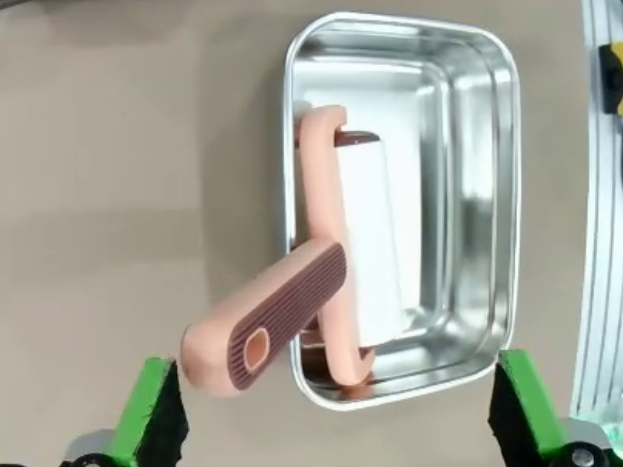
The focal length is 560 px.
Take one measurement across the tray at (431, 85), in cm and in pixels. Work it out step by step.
True size ≈ 18.5 cm
Edge pixels: (400, 17), (400, 398)
Size in the image = 398 - 17 = 381 px
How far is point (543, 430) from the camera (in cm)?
10.2
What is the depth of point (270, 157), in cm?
29.0
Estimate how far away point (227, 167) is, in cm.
28.2
